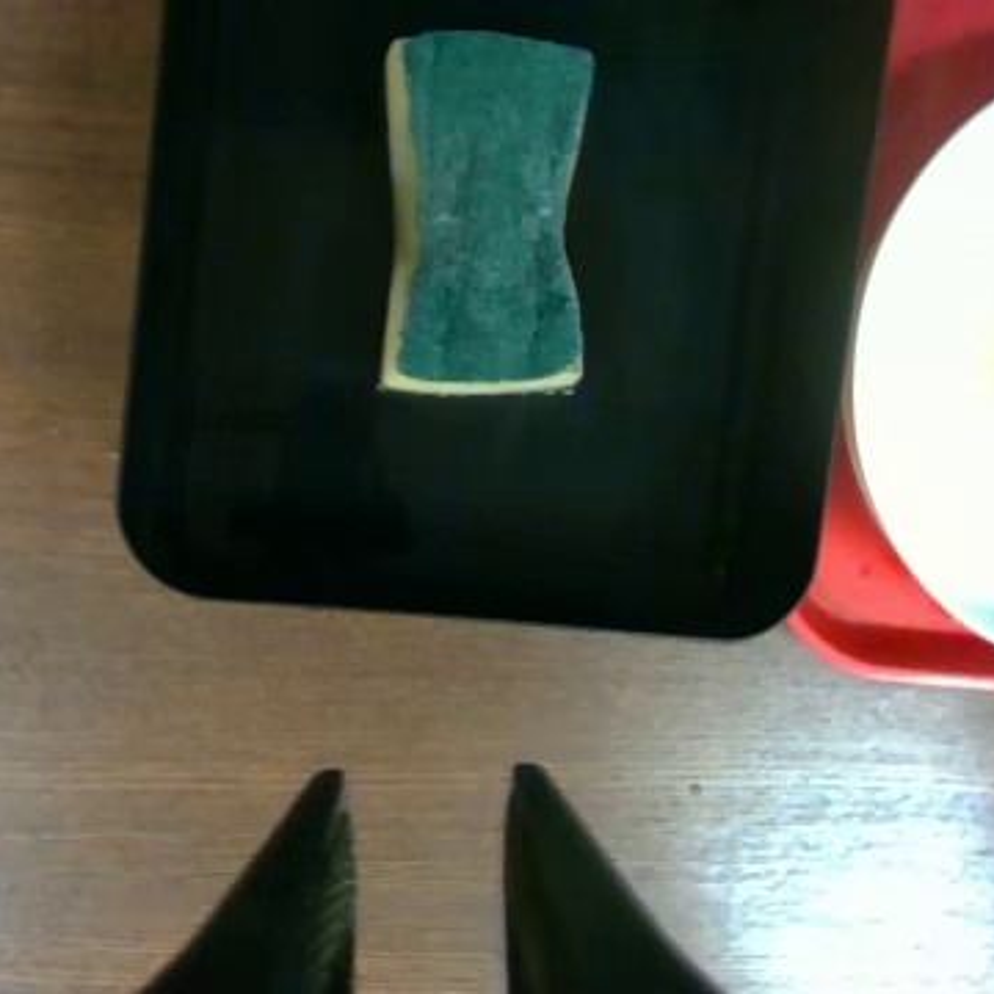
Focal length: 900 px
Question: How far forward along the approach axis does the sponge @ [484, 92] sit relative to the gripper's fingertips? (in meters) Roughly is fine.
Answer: About 0.18m, forward only.

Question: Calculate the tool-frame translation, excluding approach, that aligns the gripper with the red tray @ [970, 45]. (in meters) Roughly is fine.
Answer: The gripper should go 0.17m to the right and 0.08m up.

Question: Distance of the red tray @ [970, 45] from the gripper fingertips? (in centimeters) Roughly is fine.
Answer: Looks like 31cm.

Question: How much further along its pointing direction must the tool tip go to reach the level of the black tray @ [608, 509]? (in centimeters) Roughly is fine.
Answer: Roughly 18cm.

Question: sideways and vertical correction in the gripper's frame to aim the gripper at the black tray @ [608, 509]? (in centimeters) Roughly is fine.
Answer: Move 5cm to the right and 5cm down.

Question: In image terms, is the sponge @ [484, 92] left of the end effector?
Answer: no

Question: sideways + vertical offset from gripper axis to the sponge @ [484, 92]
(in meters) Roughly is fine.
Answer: The in-plane displacement from the gripper axis to the sponge @ [484, 92] amounts to 0.01m to the right and 0.06m up.

